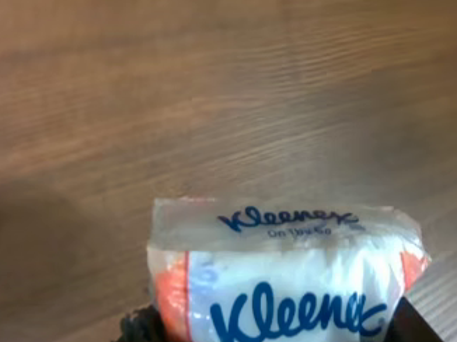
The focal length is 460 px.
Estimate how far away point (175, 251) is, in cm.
7.1
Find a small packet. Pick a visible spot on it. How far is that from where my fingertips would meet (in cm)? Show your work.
Where the fingertips would meet: pixel (279, 306), depth ≈ 9.5 cm
Small packet: pixel (283, 276), depth ≈ 7.0 cm
Forward = object depth - fingertip depth = 7.0 - 9.5 = -2.5 cm
Right of the fingertips ≈ 0.1 cm
Down from the fingertips ≈ -1.3 cm
Straight-line distance = √(forward² + right² + down²) = √((-2.5)² + 0.1² + (-1.3)²) = 2.8 cm
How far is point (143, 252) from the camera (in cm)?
24.6
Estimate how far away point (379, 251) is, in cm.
7.3
